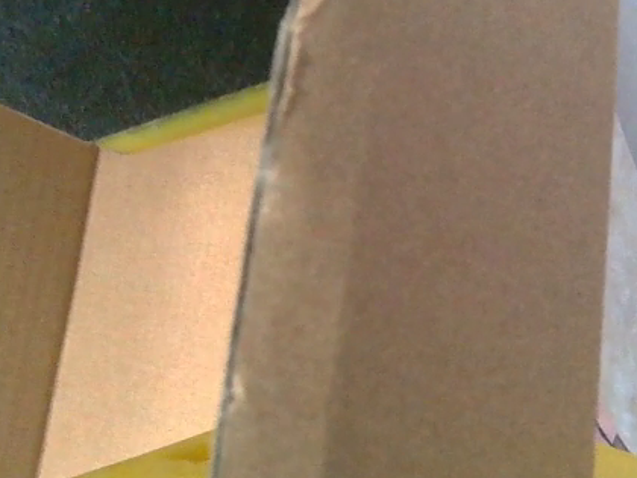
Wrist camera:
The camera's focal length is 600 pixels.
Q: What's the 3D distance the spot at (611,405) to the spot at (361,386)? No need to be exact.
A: 34 centimeters.
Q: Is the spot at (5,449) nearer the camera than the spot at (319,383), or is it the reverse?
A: The spot at (319,383).
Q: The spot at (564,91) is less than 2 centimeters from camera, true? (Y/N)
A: N.
